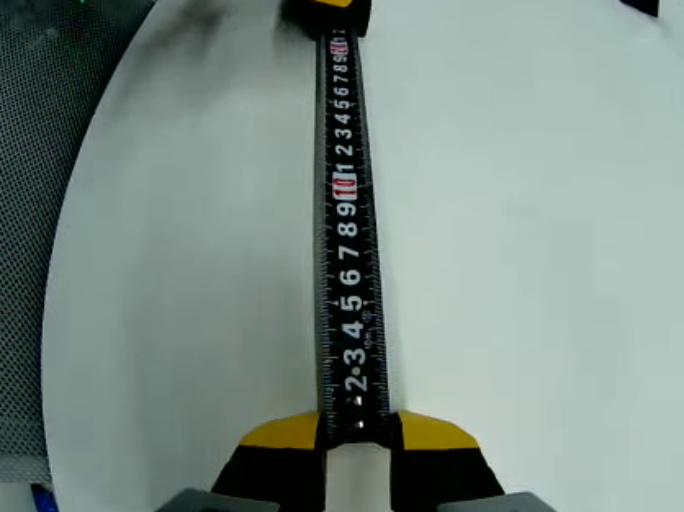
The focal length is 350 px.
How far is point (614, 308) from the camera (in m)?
0.132
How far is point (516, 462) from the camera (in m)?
0.114
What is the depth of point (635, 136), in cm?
16.3
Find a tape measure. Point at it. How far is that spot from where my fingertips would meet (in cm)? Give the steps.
Where the fingertips would meet: at (372, 397), depth ≈ 12.5 cm
Tape measure: at (351, 326), depth ≈ 11.7 cm
Forward = object depth - fingertip depth = 11.7 - 12.5 = -0.8 cm
Right of the fingertips ≈ -0.8 cm
Down from the fingertips ≈ -3.2 cm
Straight-line distance = √(forward² + right² + down²) = √((-0.8)² + (-0.8)² + (-3.2)²) = 3.4 cm
